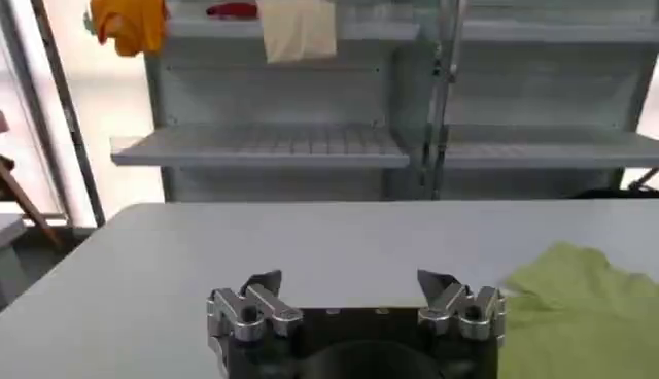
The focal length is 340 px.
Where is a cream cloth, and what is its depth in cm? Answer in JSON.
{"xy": [299, 22], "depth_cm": 88.6}
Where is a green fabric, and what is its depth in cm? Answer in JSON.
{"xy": [582, 317], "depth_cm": 34.2}
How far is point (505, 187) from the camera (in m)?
1.471
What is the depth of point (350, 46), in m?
1.255
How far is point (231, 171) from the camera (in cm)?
140.1
